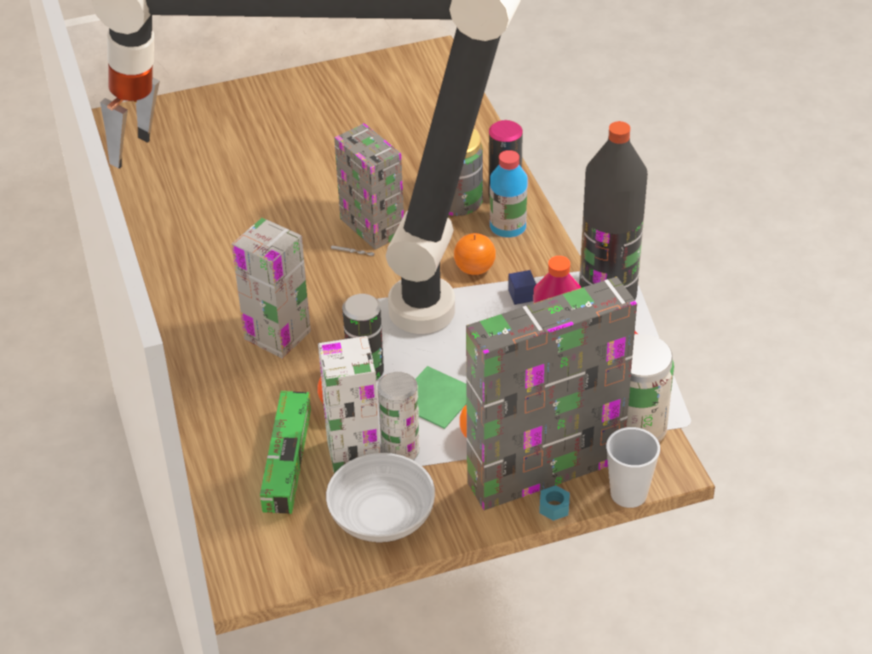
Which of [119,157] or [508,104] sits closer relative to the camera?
[119,157]

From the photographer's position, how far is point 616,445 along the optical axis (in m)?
2.268

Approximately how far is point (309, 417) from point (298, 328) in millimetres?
156

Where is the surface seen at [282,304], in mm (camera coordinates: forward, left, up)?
(2434, 218, 32)

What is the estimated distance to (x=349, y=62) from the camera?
301.7 centimetres

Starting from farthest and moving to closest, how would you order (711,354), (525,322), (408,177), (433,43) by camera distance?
(711,354) > (433,43) > (408,177) > (525,322)

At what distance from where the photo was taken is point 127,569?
10.193 feet

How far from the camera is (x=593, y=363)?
7.141 feet

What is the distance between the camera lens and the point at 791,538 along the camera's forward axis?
3.130 metres

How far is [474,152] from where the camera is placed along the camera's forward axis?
264.0 centimetres

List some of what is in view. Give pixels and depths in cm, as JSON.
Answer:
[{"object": "bowl", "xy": [381, 496], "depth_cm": 230.2}, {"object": "can", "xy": [398, 415], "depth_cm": 227.3}]

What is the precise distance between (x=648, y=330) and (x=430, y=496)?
464 millimetres

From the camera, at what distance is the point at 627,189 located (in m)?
2.390

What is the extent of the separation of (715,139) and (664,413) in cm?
176.6

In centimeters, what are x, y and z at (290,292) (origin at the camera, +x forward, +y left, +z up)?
(244.1, 20.6, 4.9)

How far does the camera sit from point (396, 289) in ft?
8.349

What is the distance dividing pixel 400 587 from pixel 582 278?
2.625 feet

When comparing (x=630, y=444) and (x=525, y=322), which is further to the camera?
(x=630, y=444)
